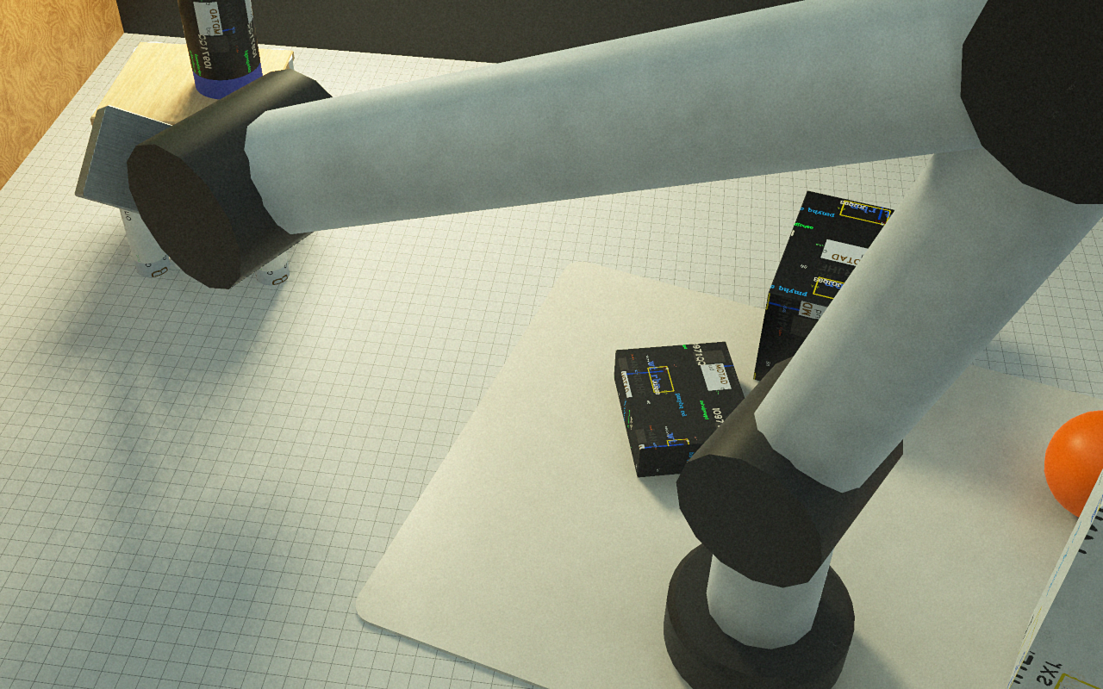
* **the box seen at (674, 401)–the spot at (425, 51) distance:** 514 mm
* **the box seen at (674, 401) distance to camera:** 780 mm
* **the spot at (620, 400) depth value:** 810 mm
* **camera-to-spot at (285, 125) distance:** 544 mm
